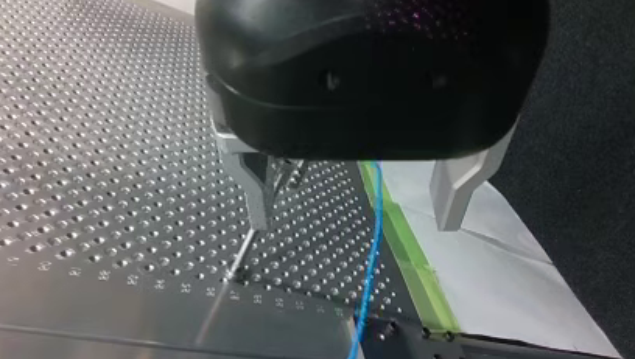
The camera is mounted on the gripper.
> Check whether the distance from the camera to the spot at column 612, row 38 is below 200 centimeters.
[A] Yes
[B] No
A
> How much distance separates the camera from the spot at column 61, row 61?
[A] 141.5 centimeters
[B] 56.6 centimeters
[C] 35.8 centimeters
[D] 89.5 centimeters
B
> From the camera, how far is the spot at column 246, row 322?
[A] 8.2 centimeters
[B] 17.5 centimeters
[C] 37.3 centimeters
C
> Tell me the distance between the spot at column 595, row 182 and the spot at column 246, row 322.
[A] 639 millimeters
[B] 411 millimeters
A
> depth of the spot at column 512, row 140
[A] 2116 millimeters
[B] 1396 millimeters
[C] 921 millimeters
C
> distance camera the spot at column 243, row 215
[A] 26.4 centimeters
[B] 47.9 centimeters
B
